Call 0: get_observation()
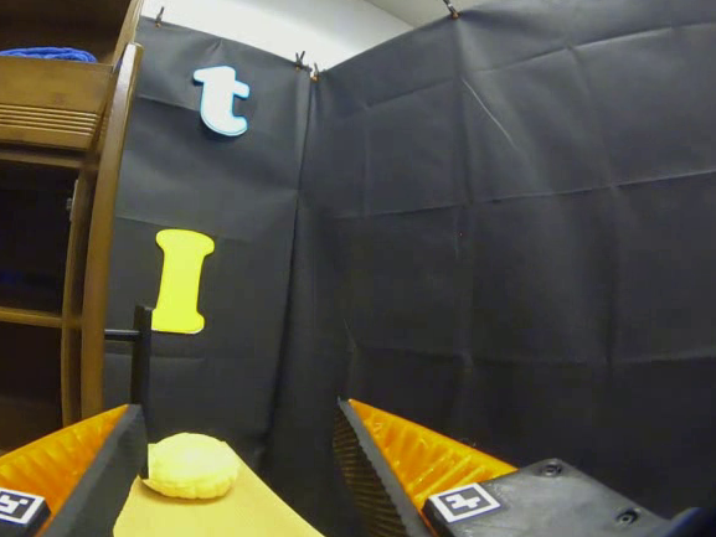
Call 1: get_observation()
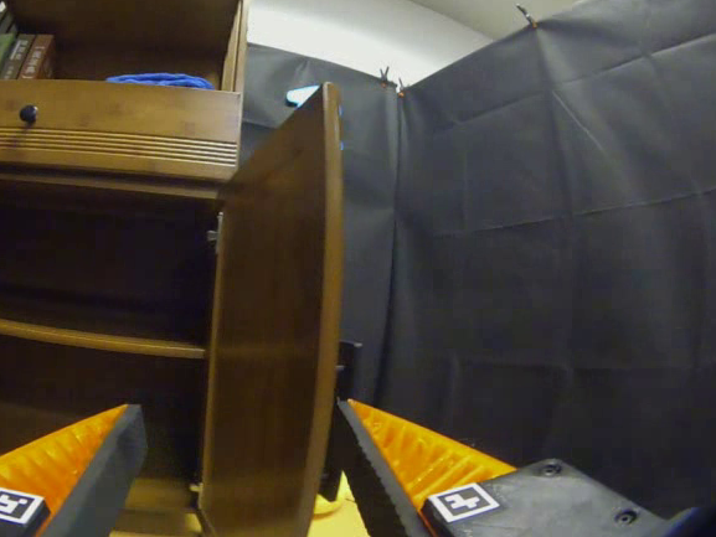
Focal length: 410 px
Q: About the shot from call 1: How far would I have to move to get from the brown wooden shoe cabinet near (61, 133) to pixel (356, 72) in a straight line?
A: 124.6 cm
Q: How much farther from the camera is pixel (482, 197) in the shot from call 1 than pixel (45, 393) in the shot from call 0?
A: 43.6 cm
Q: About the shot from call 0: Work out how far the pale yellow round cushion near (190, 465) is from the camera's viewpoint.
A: 54.0 cm
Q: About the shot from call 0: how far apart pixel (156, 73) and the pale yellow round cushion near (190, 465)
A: 119.0 cm
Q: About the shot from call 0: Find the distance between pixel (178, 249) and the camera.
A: 101.8 cm
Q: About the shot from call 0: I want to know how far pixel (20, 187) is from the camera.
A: 49.9 cm
